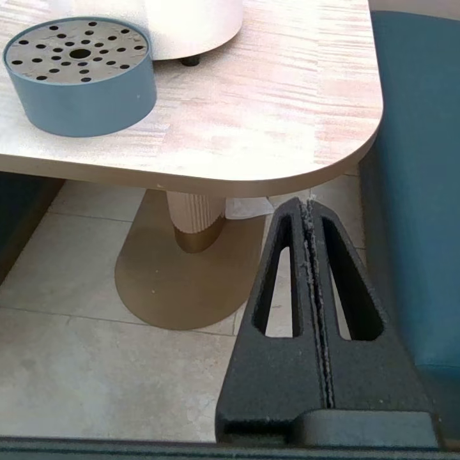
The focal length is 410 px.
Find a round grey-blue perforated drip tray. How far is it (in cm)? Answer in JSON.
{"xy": [77, 58], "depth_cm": 36.8}
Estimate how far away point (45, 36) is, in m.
0.370
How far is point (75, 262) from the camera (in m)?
1.153
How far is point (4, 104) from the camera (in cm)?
38.0
